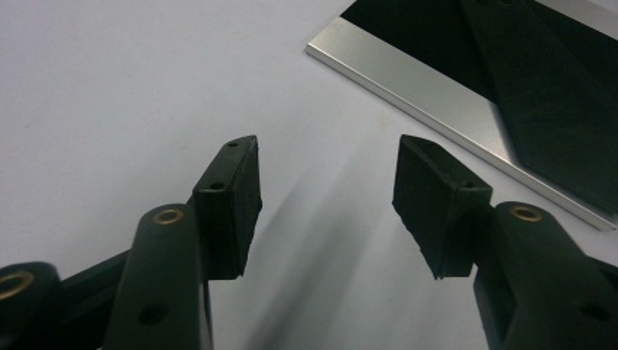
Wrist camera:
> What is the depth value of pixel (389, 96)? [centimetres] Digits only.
16
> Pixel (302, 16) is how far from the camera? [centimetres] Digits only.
18
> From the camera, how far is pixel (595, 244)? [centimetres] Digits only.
14
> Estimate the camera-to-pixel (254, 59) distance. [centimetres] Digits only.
16
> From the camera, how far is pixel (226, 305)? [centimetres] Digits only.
11
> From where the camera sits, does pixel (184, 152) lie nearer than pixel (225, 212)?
Nope.
